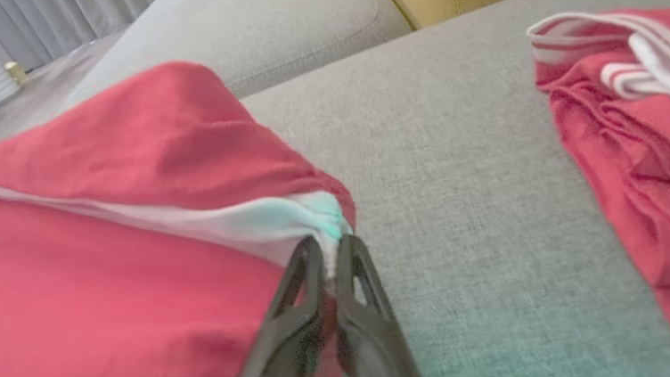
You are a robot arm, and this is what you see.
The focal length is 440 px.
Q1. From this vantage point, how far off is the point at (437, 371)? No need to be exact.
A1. 5 inches

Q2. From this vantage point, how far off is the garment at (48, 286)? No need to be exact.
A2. 6 inches

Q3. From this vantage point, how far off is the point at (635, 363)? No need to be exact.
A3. 4 inches

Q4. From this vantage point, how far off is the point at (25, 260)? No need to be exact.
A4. 6 inches

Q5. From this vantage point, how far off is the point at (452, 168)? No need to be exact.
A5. 7 inches

